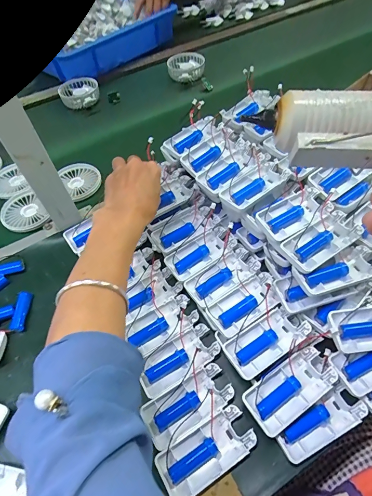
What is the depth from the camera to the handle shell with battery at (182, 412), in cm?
33.3
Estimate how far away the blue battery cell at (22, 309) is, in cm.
40.4
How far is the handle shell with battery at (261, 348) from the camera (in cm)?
34.9
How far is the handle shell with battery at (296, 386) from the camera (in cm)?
32.0
